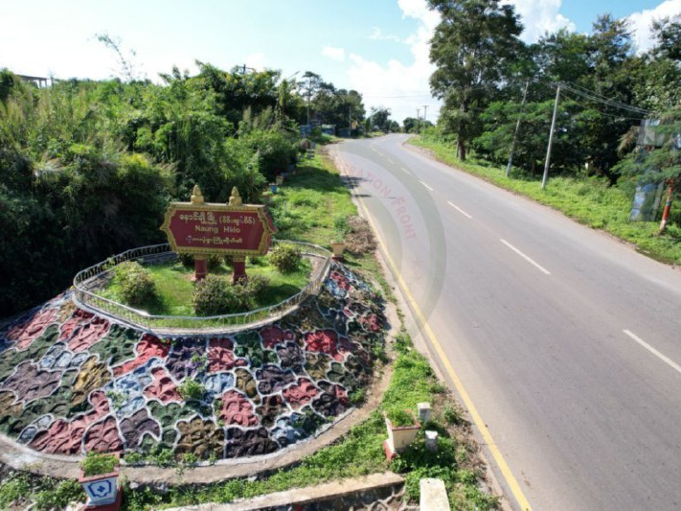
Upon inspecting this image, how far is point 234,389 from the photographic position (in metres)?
6.79

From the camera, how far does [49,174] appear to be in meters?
10.1

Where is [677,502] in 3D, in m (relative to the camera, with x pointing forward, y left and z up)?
(5.42, -4.38, -3.22)

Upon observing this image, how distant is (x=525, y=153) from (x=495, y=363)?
2605 cm

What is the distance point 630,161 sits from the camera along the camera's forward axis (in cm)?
1658

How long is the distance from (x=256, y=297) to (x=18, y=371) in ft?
15.2

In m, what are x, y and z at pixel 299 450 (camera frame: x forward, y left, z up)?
(6.25, 0.65, -3.03)

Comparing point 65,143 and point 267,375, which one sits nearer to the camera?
point 267,375

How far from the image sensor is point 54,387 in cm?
689

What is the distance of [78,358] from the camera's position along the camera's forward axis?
7.31m

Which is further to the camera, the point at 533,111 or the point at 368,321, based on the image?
the point at 533,111

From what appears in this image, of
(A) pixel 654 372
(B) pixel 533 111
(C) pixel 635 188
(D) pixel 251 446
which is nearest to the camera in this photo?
(D) pixel 251 446

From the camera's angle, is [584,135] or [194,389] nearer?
[194,389]

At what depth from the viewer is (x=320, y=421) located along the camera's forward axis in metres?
6.75

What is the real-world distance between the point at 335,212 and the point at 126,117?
938cm

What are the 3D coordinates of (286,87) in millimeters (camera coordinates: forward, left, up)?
(28369, 3836, 11886)

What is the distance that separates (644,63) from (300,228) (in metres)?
29.0

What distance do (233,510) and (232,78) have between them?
2702cm

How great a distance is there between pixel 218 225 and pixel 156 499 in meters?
5.28

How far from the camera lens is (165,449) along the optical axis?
237 inches

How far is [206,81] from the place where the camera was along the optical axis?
2562 cm

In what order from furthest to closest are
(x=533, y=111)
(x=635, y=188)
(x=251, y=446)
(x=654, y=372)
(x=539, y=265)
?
(x=533, y=111) → (x=635, y=188) → (x=539, y=265) → (x=654, y=372) → (x=251, y=446)

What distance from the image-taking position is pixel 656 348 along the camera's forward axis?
8.75 meters
